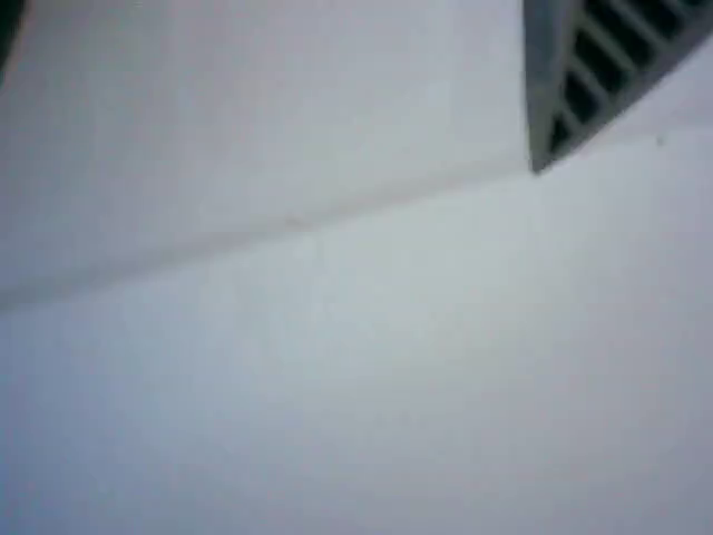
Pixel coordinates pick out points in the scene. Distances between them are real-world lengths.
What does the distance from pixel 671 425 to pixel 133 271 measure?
24.1 cm

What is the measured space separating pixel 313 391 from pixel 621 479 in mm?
158

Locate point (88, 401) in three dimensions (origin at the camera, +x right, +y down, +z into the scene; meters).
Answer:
(-0.090, 0.049, 0.178)

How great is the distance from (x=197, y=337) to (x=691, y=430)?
0.229 metres

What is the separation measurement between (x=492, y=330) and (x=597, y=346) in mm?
49

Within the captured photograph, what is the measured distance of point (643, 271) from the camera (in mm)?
205

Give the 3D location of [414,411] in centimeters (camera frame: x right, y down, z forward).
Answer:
(2.9, 6.1, 20.7)

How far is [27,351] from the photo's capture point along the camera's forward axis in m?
0.169

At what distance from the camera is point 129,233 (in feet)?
0.537

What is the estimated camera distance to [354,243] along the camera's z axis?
17.8 cm

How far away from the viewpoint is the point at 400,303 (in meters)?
0.189

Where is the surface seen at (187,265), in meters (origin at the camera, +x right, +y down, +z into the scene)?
(-0.053, 0.002, 0.170)

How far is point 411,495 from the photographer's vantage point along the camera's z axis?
0.220m

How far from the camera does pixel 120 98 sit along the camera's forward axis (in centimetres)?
15.2

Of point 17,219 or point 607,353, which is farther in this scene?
point 607,353

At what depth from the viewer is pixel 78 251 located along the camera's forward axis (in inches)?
6.39

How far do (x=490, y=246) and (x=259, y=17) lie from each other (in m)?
0.111

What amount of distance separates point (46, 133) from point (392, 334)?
0.434 feet

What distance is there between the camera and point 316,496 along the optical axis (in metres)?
0.210
